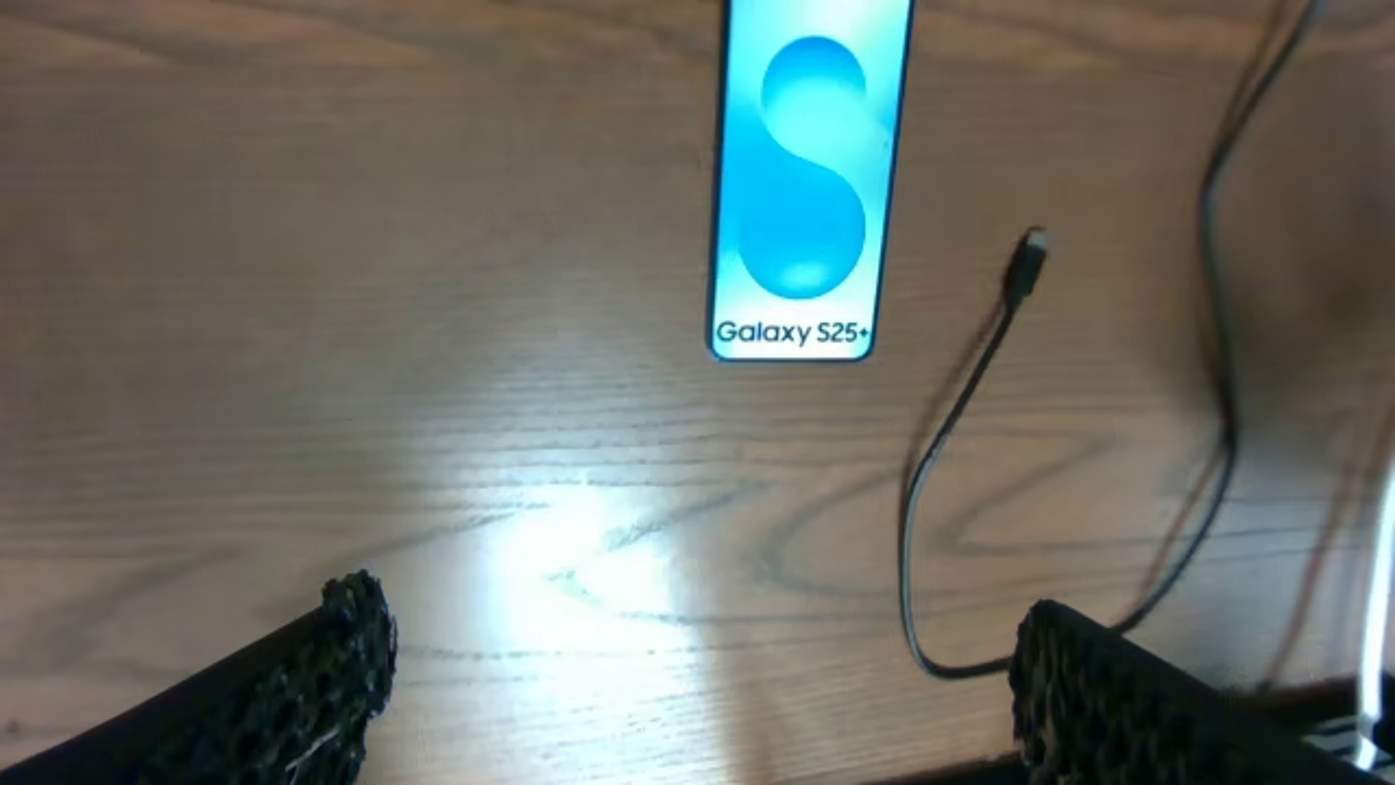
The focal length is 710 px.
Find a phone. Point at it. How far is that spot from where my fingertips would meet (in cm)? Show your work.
Where the fingertips would meet: pixel (695, 644), depth ≈ 9.5 cm
Phone: pixel (816, 51), depth ≈ 27.5 cm
Ahead = object depth - fingertip depth = 27.5 - 9.5 = 18.0 cm
Right of the fingertips ≈ 4.5 cm
Down from the fingertips ≈ -16.7 cm
Distance = sqrt(ahead^2 + right^2 + down^2) = sqrt(18.0^2 + 4.5^2 + (-16.7)^2) = 25.0 cm
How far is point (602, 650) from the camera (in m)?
0.342
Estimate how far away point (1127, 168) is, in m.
0.329
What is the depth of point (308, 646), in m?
0.083
